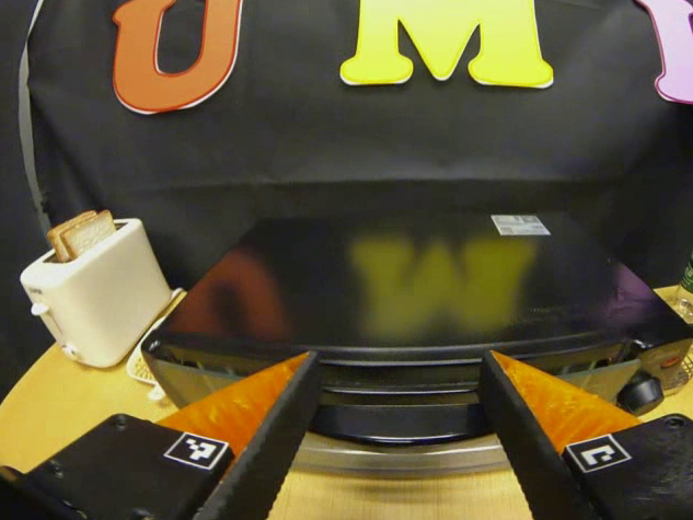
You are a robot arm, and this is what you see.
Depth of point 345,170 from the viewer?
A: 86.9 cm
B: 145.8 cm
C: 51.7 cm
C
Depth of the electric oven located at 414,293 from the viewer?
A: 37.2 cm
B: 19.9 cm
B
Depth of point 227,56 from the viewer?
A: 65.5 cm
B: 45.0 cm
B
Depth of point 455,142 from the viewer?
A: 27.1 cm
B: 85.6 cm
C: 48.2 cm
C
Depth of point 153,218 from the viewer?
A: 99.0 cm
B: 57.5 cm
B
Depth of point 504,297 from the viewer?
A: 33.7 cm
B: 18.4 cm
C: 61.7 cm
B
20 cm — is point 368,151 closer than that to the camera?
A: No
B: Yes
A
